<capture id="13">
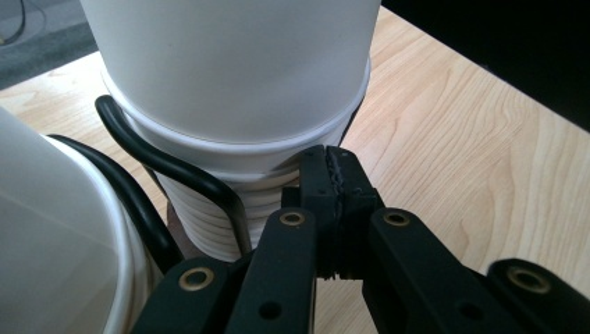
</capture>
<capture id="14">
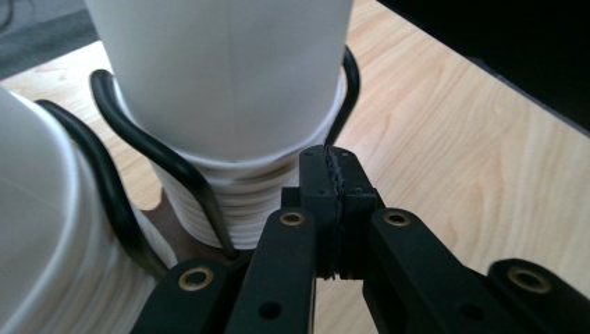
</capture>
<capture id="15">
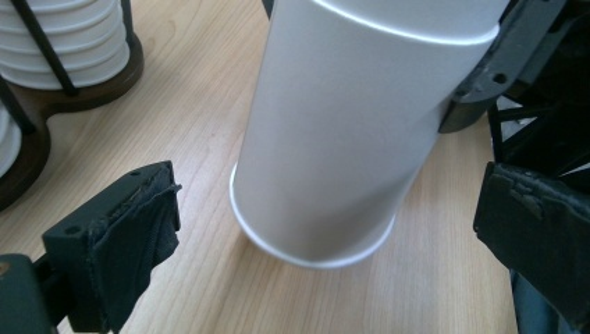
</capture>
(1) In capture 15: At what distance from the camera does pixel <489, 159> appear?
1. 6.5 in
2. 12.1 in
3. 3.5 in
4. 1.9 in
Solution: 2
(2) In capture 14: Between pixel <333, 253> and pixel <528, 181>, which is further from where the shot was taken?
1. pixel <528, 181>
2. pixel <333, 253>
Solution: 1
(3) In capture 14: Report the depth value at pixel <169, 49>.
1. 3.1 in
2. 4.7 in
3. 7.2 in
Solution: 1
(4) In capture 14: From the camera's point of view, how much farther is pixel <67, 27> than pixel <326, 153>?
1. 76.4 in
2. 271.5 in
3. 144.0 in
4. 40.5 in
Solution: 4
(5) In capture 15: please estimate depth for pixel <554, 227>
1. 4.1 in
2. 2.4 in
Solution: 2
